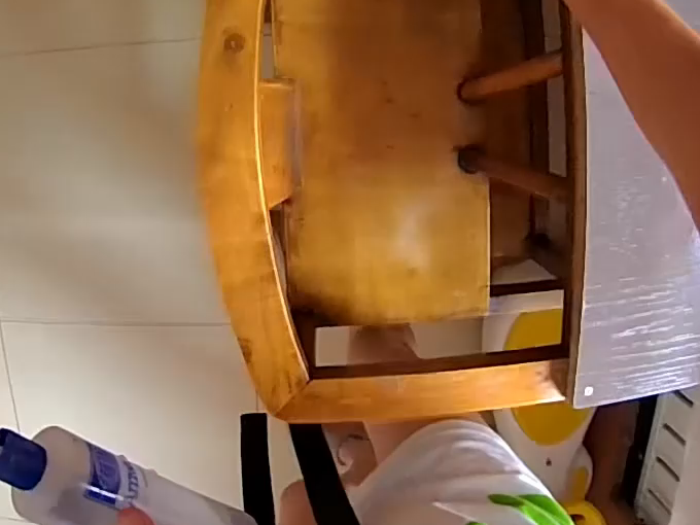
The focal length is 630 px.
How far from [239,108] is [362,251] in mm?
247

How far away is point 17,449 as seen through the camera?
0.308 m

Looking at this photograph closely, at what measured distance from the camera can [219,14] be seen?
0.442m

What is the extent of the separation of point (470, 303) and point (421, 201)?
129 millimetres

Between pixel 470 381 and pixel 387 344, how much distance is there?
0.281 meters

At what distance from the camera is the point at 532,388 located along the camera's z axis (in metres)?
0.534

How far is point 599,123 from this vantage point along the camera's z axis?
462 millimetres

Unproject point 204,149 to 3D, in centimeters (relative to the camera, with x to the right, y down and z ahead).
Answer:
(-11.1, -8.6, 47.2)

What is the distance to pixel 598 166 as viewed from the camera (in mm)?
472

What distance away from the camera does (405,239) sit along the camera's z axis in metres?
0.662

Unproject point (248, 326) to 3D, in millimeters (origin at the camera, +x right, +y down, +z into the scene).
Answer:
(-80, 52, 502)

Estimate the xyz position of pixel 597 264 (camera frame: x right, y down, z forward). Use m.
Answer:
(0.203, 0.006, 0.494)

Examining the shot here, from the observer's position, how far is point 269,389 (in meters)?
0.518

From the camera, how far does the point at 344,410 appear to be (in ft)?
1.741

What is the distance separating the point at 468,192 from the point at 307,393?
0.276 metres

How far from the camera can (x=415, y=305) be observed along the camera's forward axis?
0.692m

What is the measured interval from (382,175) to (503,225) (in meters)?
0.328
